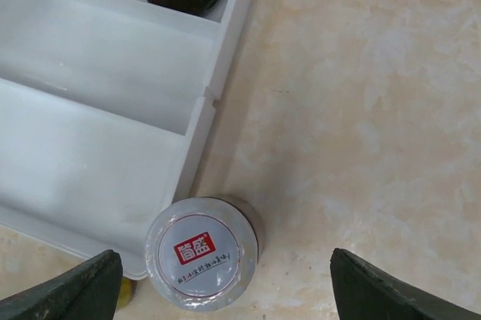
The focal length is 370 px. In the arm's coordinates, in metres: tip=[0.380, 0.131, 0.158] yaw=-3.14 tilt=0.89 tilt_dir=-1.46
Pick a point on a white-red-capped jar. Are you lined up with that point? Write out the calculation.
White-red-capped jar: at (201, 246)
Spot straight below the gripper: (238, 246)
Gap right in the image ≈ -0.020 m
Gap up in the image ≈ 0.000 m
Image right, in the arm's axes = (cos(yaw), sin(yaw)) = (cos(-3.14), sin(-3.14)) = (-1.000, -0.002)
Image up, in the arm's axes = (-sin(yaw), cos(yaw)) = (0.002, -1.000)
Move = gap right · image right + gap up · image up = -0.020 · (-1.000, -0.002) + 0.000 · (0.002, -1.000) = (0.020, 0.000) m
New position = tip + move = (0.380, 0.131) + (0.020, 0.000) = (0.400, 0.131) m
Distance to move = √(0.020² + 0.000²) = 0.02000 m
Lined up (within 0.02 m)? 0.02000 ≥ 0.02, so no
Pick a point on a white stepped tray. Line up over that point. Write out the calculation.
White stepped tray: at (44, 112)
Spot straight below the gripper: (238, 246)
Gap right in the image ≈ -0.173 m
Gap up in the image ≈ 0.098 m
Image right, in the arm's axes = (cos(yaw), sin(yaw)) = (cos(-3.14), sin(-3.14)) = (-1.000, -0.002)
Image up, in the arm's axes = (-sin(yaw), cos(yaw)) = (0.002, -1.000)
Move = gap right · image right + gap up · image up = -0.173 · (-1.000, -0.002) + 0.098 · (0.002, -1.000) = (0.173, -0.098) m
New position = tip + move = (0.380, 0.131) + (0.173, -0.098) = (0.553, 0.033) m
Distance to move = √(0.173² + (-0.098)²) = 0.199 m
Lined up before the move (within 0.02 m)? 0.199 ≥ 0.02, so no
